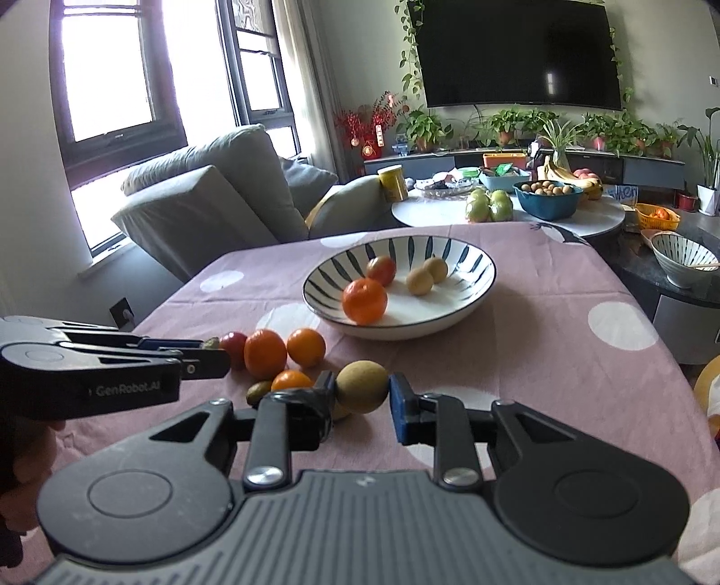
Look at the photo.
- depth from camera for the spot at pixel (561, 102)
Measure in cm. Number only.
= 182.7
- What is the distance between the camera and the spot at pixel (137, 119)? Measure in cm. Number only.
= 104.5
- Using depth, how far is the spot at pixel (137, 119) from the spot at pixel (178, 426)? Measure in cm. Number only.
= 157.0
- Find the distance between the spot at pixel (223, 38) and the camera. Measure in cm. Number only.
= 141.1
- what depth is the spot at pixel (178, 426) at
Measure in cm. Number only.
= 7.0
- What depth would a depth sensor at the camera report for the spot at pixel (608, 451)? Measure in cm. Number only.
= 5.3
